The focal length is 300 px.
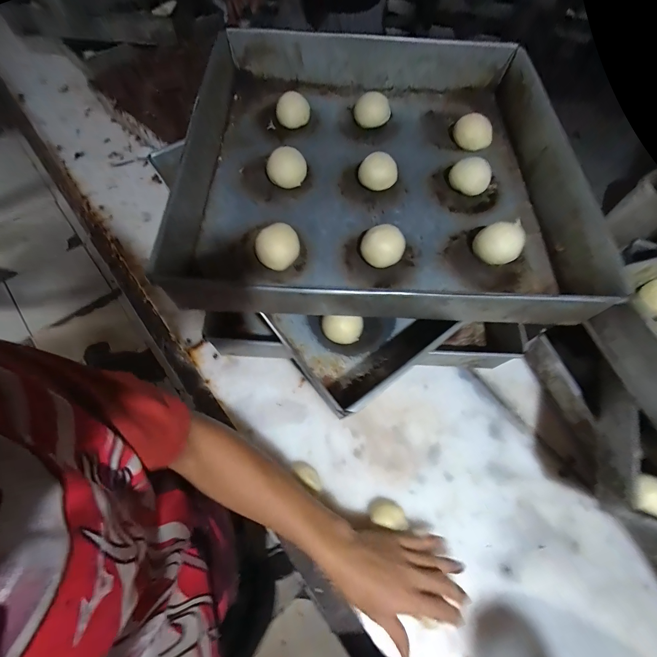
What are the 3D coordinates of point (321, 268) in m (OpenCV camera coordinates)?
(-0.008, -0.065, 0.330)

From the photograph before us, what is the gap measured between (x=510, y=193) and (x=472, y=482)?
0.396 meters

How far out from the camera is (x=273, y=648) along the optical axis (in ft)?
3.252

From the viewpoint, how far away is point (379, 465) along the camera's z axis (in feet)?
1.457

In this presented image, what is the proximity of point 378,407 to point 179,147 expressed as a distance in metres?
0.446

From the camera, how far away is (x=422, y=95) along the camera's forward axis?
0.453 m

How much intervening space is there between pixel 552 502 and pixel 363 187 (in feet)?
1.643

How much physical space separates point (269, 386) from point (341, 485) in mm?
182

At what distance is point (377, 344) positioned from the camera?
0.376 m

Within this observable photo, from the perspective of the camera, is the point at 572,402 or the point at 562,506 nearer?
the point at 562,506

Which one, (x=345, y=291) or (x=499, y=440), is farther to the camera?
(x=499, y=440)

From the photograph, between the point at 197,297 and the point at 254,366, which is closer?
the point at 197,297

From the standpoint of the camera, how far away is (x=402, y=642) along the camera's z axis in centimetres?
31.9

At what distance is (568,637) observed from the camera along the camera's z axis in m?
0.363

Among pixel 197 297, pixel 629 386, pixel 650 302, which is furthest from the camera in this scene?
pixel 650 302

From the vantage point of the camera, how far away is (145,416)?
0.914 ft

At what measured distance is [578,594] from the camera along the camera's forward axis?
0.384 m

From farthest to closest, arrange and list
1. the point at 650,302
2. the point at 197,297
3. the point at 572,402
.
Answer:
the point at 572,402 > the point at 650,302 > the point at 197,297

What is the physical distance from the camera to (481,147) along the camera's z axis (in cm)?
40.4

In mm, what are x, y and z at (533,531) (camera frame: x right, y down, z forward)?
(278, 275, 410)

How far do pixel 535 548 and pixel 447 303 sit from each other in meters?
0.378

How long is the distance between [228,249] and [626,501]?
20.03 inches

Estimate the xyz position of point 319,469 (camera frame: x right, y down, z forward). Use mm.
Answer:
(-13, 206, 441)
